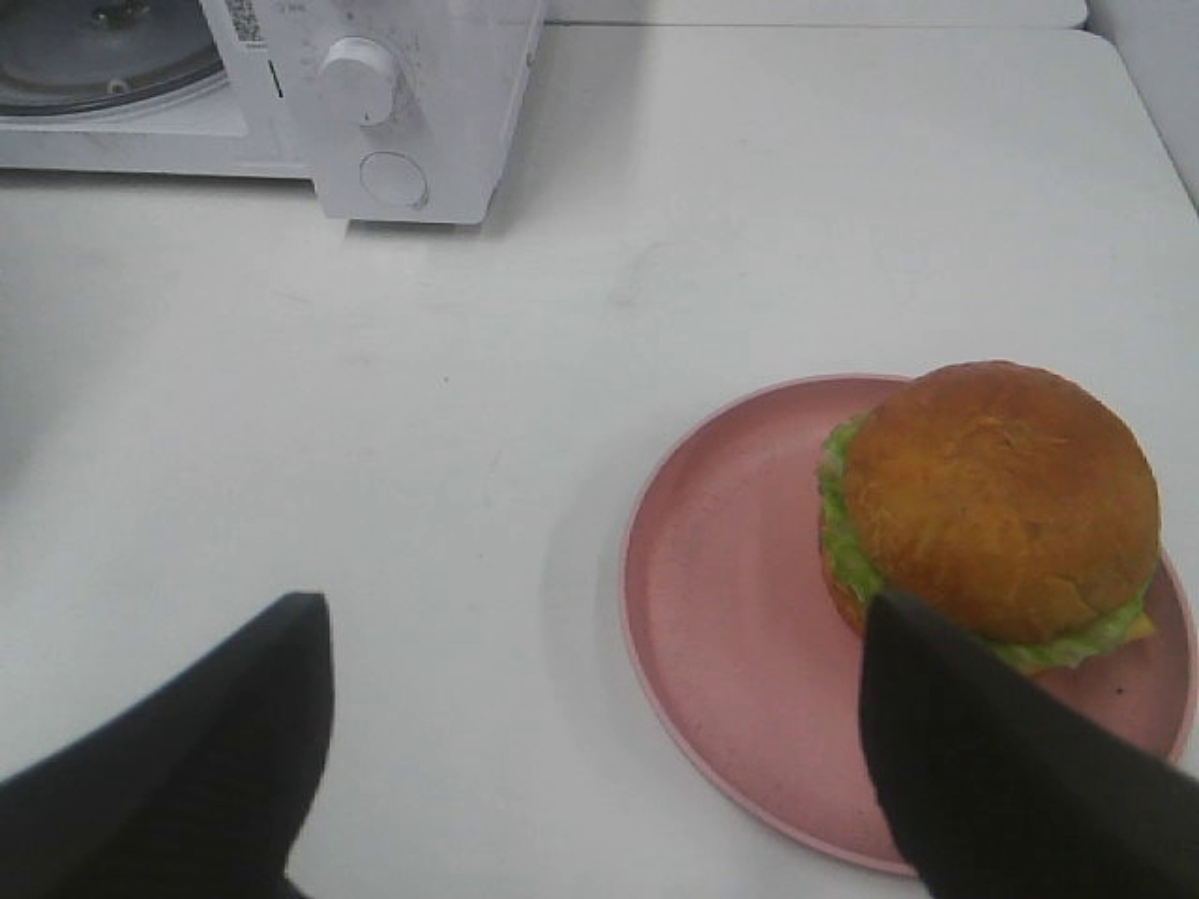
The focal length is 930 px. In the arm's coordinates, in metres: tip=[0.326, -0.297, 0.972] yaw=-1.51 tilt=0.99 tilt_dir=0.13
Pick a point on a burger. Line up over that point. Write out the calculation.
Burger: at (993, 502)
Spot straight below the gripper: below the image
Gap right in the image ≈ 0.118 m
Gap up in the image ≈ 0.110 m
Image right, in the arm's axes = (cos(yaw), sin(yaw)) = (cos(-1.51), sin(-1.51)) = (0.061, -0.998)
Image up, in the arm's axes = (-sin(yaw), cos(yaw)) = (0.998, 0.061)
Move = gap right * image right + gap up * image up = 0.118 * (0.061, -0.998) + 0.110 * (0.998, 0.061) = (0.117, -0.111) m
Target = tip + move = (0.326, -0.297) + (0.117, -0.111) = (0.443, -0.408) m
Length of the move = sqrt(0.117^2 + (-0.111)^2) = 0.161 m
Lined up to begin with (within 0.02 m)? 0.161 >= 0.02, so no
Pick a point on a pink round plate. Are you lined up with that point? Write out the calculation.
Pink round plate: at (722, 600)
Spot straight below the gripper: below the image
Gap right in the image ≈ 0.032 m
Gap up in the image ≈ 0.114 m
Image right, in the arm's axes = (cos(yaw), sin(yaw)) = (cos(-1.51), sin(-1.51)) = (0.061, -0.998)
Image up, in the arm's axes = (-sin(yaw), cos(yaw)) = (0.998, 0.061)
Move = gap right * image right + gap up * image up = 0.032 * (0.061, -0.998) + 0.114 * (0.998, 0.061) = (0.116, -0.025) m
Target = tip + move = (0.326, -0.297) + (0.116, -0.025) = (0.442, -0.322) m
Length of the move = sqrt(0.116^2 + (-0.025)^2) = 0.119 m
Lined up (within 0.02 m)? 0.119 >= 0.02, so no
